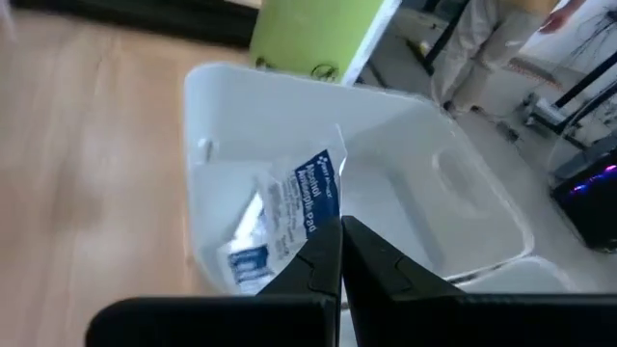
i need the depth for the surface at (203, 59)
[centimeters] No need to be exact. Format: JSON
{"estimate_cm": 31}
Which sits further from the lens, the surface at (245, 16) or the surface at (486, 222)? Format: JSON
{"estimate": "surface at (245, 16)"}
Given the surface at (272, 272) and the surface at (271, 157), return the one farther from the camera. Format: JSON
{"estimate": "surface at (271, 157)"}
I'd like the distance from the camera to the surface at (107, 196). [centimeters] No need to be exact. Format: JSON
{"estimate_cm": 19}
How far away does the surface at (43, 135) sit from the point where this was shot? [centimeters] No need to be exact. Format: JSON
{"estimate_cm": 20}
What's the straight distance from the surface at (245, 16) over to the surface at (43, 135)? [centimeters] No need to be exact. Format: JSON
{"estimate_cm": 25}
Distance of the surface at (271, 157) relative to the surface at (272, 272)? [centimeters] No need to be exact. Format: JSON
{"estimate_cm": 9}
